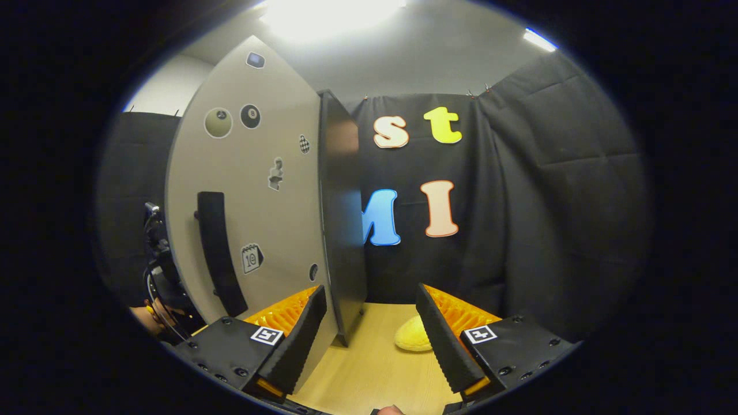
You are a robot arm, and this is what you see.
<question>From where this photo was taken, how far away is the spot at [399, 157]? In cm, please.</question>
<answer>93.8 cm</answer>
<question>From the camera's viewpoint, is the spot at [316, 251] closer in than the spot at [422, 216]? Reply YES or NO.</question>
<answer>YES</answer>
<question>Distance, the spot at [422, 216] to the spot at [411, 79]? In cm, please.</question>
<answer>112.5 cm</answer>
